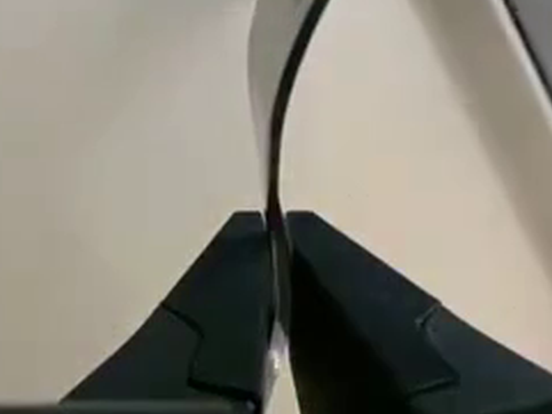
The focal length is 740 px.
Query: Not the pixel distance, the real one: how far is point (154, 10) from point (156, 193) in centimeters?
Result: 5.8 cm
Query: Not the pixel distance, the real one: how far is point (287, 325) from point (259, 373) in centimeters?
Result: 3.3 cm
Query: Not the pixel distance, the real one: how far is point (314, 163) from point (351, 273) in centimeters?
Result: 18.0 cm
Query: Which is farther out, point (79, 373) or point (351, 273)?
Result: point (79, 373)
